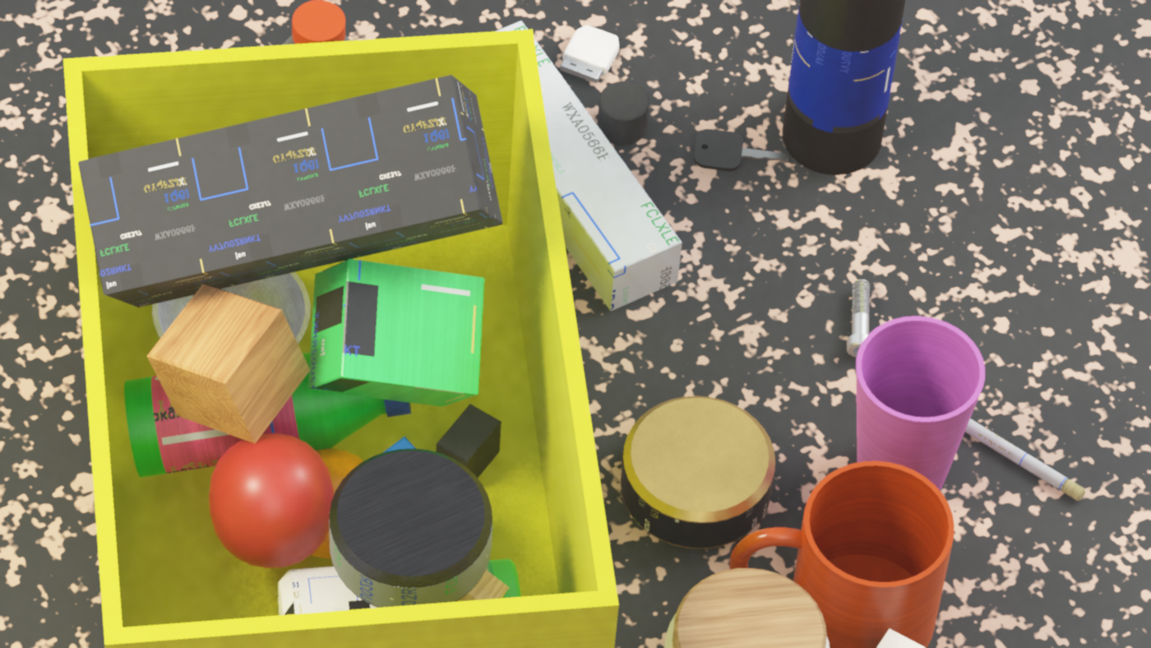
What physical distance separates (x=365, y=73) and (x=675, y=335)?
245 millimetres

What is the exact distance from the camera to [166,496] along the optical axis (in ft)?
8.232

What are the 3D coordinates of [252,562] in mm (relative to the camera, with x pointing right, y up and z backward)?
(-172, -128, -2404)

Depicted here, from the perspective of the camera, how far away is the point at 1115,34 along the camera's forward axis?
2743 millimetres

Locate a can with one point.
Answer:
(697, 472)

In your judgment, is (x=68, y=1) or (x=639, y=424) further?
(x=68, y=1)

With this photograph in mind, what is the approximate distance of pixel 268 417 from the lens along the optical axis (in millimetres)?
2402

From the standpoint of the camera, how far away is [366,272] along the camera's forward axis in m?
2.406

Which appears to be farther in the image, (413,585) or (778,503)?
(778,503)

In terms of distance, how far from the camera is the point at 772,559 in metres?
2.507

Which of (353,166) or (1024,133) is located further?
(1024,133)

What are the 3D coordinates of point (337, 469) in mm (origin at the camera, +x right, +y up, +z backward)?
(-130, -80, -2453)

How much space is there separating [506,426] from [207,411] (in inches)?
8.52

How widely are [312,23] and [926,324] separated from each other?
15.24 inches

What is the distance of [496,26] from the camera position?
2724mm

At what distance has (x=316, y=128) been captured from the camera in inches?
93.40

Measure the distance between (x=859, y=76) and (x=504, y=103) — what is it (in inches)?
8.36

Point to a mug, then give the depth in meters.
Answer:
(868, 553), 2.505 meters

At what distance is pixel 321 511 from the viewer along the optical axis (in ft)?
7.855
